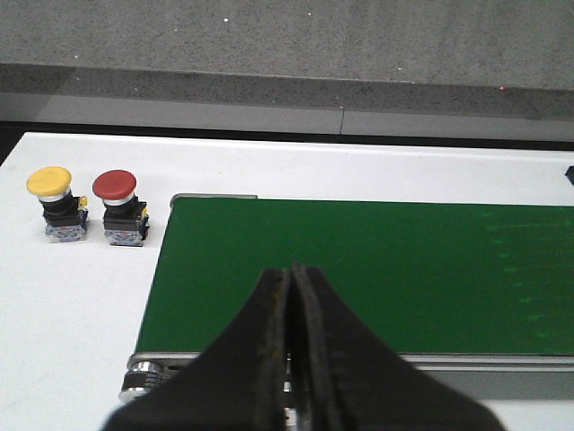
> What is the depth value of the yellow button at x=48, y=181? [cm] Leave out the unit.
40.6
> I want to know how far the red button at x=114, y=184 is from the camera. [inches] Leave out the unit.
16.0
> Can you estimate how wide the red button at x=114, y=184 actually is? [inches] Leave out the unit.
1.5
